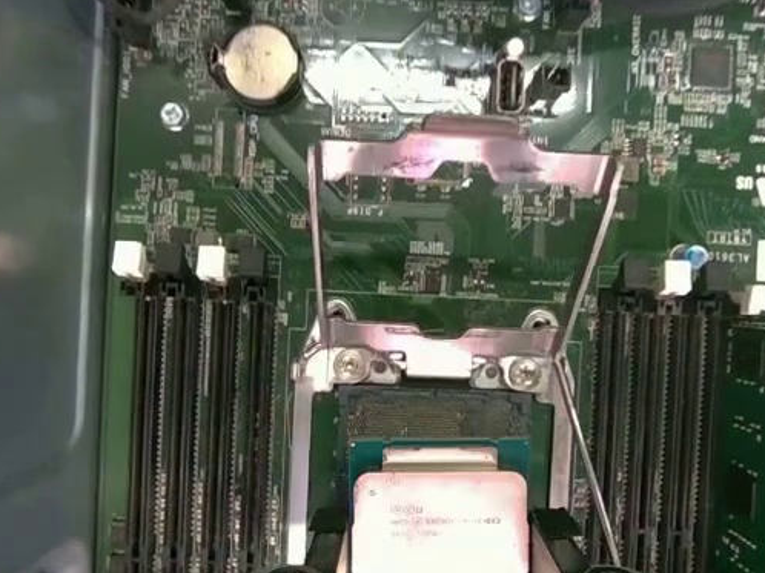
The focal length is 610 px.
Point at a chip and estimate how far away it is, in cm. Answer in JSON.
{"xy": [708, 59], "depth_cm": 16.8}
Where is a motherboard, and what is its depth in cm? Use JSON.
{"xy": [457, 174], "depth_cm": 16.7}
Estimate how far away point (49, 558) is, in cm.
15.0
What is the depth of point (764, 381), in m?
0.145
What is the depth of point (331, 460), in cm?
16.6
